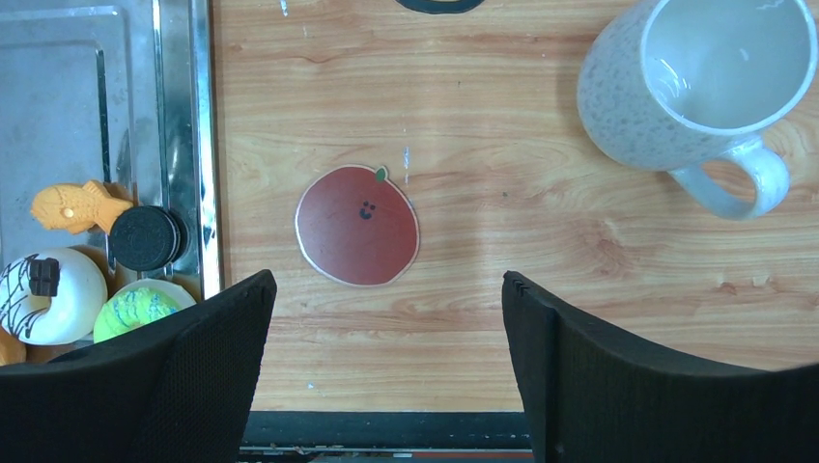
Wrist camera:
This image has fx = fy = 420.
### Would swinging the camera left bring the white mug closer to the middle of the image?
no

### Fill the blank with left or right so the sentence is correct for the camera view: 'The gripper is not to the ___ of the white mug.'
right

